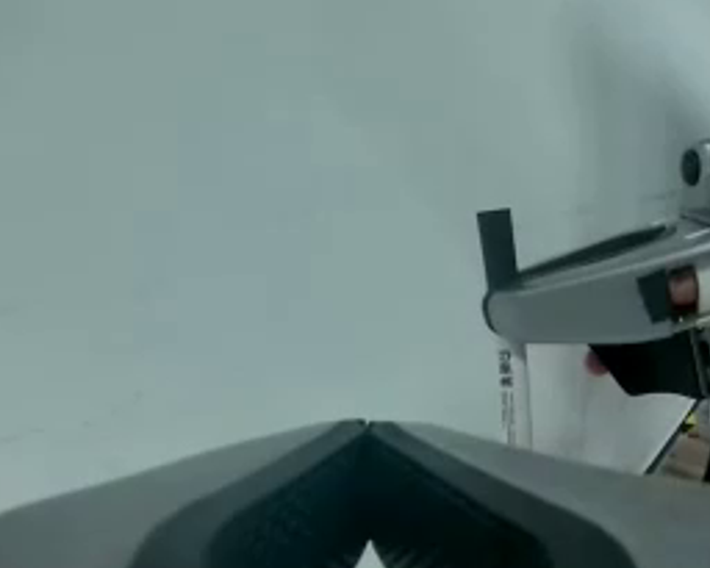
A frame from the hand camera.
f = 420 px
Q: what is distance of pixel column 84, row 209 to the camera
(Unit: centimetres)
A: around 32.9 cm
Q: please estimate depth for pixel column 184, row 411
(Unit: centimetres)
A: around 41.2 cm
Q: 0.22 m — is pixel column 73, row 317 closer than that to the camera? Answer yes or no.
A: no
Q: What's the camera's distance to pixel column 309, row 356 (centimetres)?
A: around 47.9 cm
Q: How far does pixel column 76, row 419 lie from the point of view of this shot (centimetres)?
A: around 35.7 cm
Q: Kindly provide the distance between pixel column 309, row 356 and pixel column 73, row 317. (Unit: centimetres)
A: around 24.8 cm
